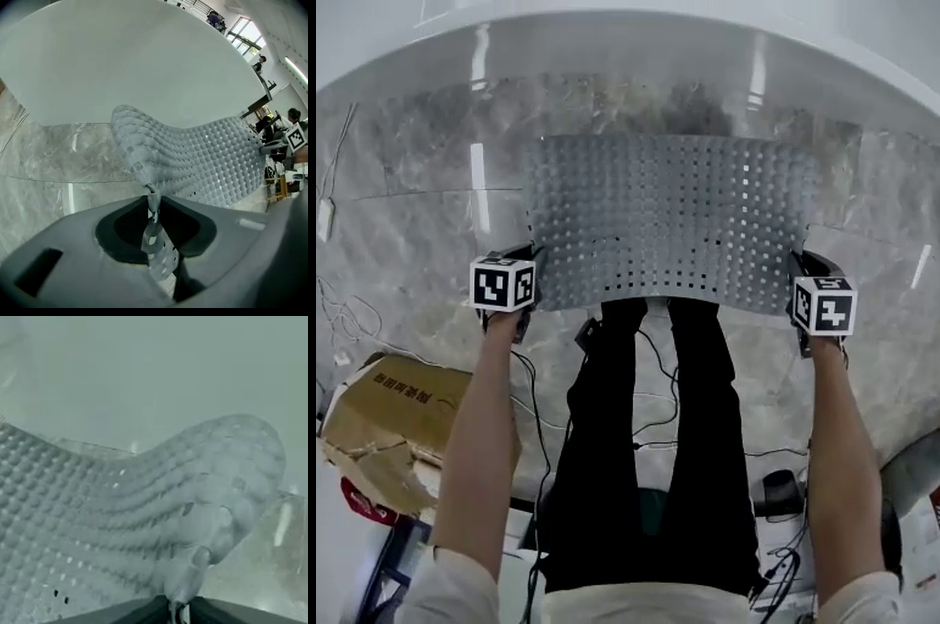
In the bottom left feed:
| pixel (126, 370) z-depth (centimeters) | 43 |
| more remote of pixel (66, 376) and pixel (294, 338) | pixel (66, 376) |
| camera-to-pixel (297, 563) distance (centimeters) | 38 |
| real distance pixel (220, 378) to pixel (66, 387) (centimeters) | 43 |
